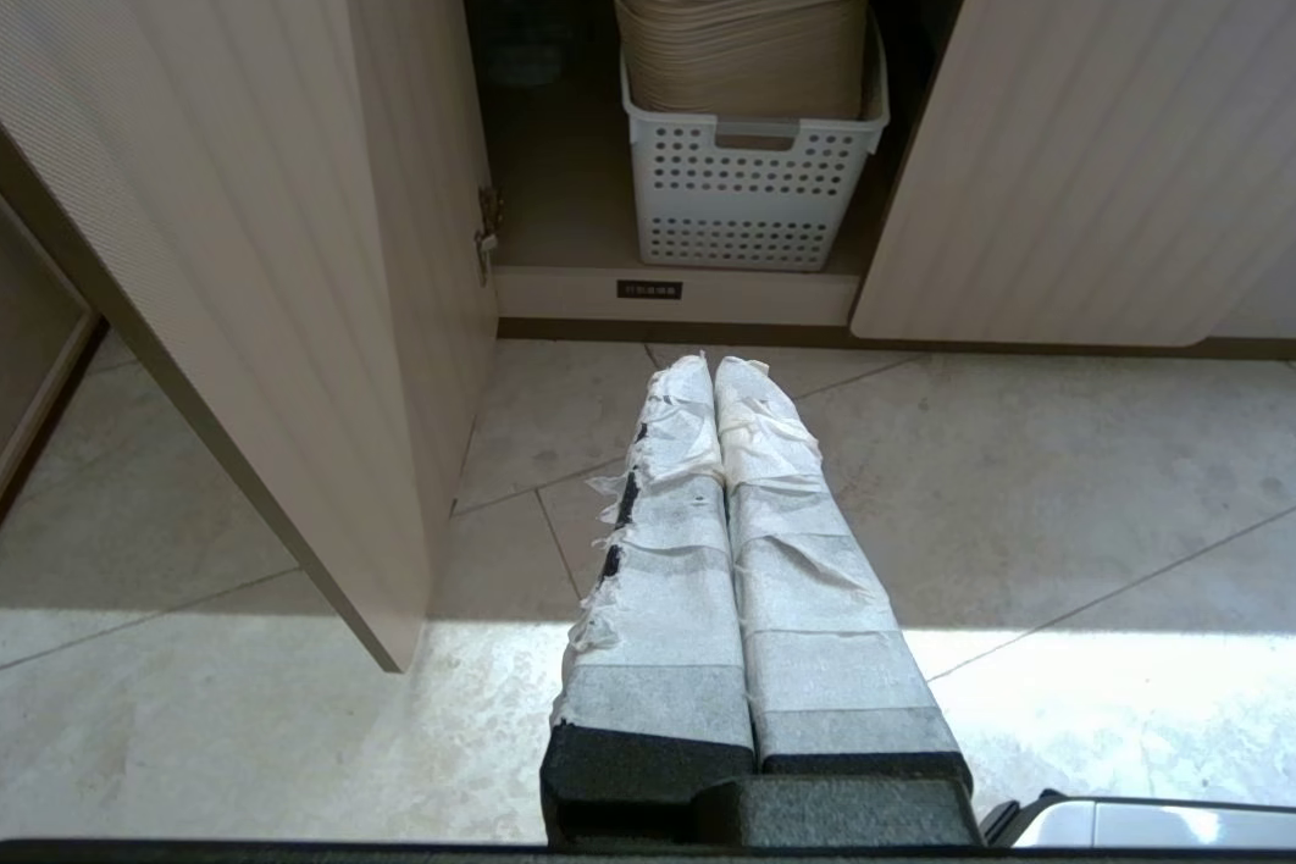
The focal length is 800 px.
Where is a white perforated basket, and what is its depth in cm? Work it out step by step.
Position in the image: (738, 206)
Edges: (633, 173), (877, 145)
Size in the image = √((877 - 633)² + (173 - 145)²) = 246 px
Physical size ≈ 24.5 cm
Distance = focal length · physical size / size in the image = 800 · 24.5 / 246 = 79.7 cm
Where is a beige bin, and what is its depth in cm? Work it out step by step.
Position in the image: (738, 50)
Edges: (625, 52), (863, 52)
Size in the image = 863 - 625 = 238 px
Physical size ≈ 23.0 cm
Distance = focal length · physical size / size in the image = 800 · 23.0 / 238 = 77.3 cm
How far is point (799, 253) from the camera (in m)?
0.91
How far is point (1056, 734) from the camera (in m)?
0.71
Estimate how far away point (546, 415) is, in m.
0.90
